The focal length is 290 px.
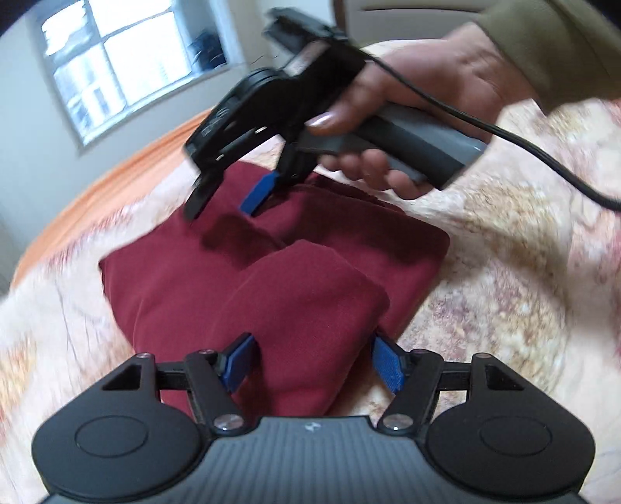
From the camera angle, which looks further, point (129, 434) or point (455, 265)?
point (455, 265)

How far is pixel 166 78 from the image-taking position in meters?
2.114

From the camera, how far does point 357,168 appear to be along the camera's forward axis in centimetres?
17.3

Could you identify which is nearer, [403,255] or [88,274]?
[403,255]

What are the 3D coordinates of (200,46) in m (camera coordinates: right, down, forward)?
(-1.067, -2.102, 1.963)

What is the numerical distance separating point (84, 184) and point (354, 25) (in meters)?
2.203

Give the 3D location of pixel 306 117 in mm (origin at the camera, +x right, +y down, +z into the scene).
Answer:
(-5, -103, 178)

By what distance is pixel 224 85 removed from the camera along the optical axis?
6.751 ft

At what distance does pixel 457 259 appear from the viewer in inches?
8.31

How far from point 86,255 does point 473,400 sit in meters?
0.439

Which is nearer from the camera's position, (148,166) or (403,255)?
(403,255)

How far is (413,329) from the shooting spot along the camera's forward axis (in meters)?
0.186

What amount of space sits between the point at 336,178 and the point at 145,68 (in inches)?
115.18

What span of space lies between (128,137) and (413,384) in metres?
2.468

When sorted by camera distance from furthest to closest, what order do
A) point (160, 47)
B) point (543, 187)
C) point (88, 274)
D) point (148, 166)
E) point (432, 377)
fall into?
point (160, 47), point (148, 166), point (88, 274), point (543, 187), point (432, 377)

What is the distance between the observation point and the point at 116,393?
6.0 centimetres

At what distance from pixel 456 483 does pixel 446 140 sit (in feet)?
0.513

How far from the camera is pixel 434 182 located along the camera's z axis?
14.8 centimetres

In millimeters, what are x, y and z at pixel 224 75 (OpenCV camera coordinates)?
(-770, -1691, 2013)

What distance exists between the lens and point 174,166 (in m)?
0.787

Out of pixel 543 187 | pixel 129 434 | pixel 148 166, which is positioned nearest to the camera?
pixel 129 434

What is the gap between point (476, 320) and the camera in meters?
0.176

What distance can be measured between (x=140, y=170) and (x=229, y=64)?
1840mm
